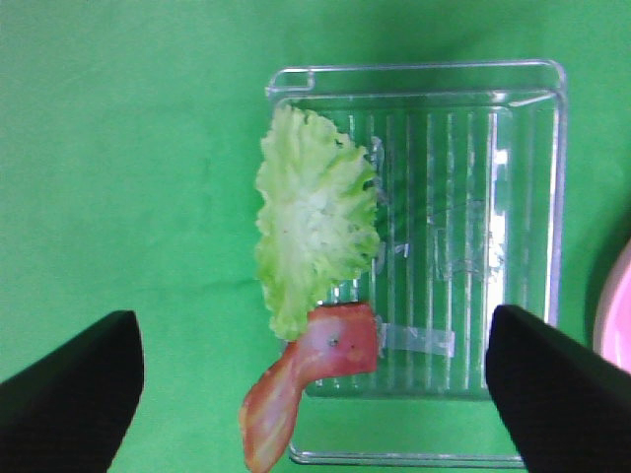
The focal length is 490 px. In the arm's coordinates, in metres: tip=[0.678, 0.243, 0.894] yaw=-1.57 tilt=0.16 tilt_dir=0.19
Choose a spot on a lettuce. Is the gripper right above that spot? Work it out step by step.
Lettuce: pixel (318, 241)
Spot straight below the gripper: (316, 216)
Error right in the picture: about 0.002 m
Error up in the picture: about -0.014 m
Picture right, in the arm's axes = (cos(yaw), sin(yaw)) = (cos(-1.57), sin(-1.57)) = (0.001, -1.000)
Picture up, in the arm's axes = (-sin(yaw), cos(yaw)) = (1.000, 0.001)
Move = error right * picture right + error up * picture up = 0.002 * (0.001, -1.000) + (-0.014) * (1.000, 0.001) = (-0.014, -0.002) m
New position = tip + move = (0.678, 0.243) + (-0.014, -0.002) = (0.664, 0.241) m
Length of the move = sqrt((-0.014)^2 + (-0.002)^2) = 0.014 m
Lined up (within 0.02 m)? 0.014 < 0.02, so yes
